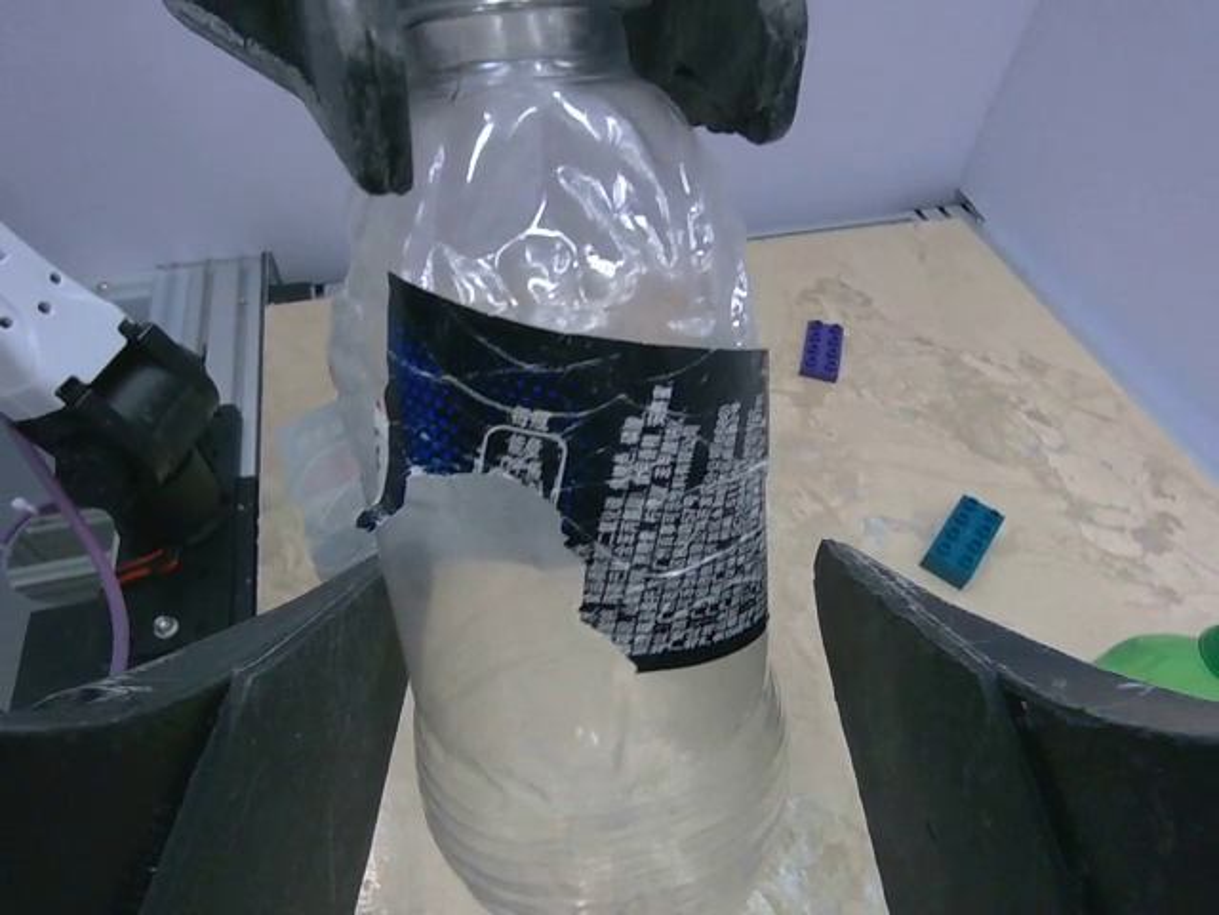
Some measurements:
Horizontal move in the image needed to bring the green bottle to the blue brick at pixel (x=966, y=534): left.
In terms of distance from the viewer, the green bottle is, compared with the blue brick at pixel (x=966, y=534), closer.
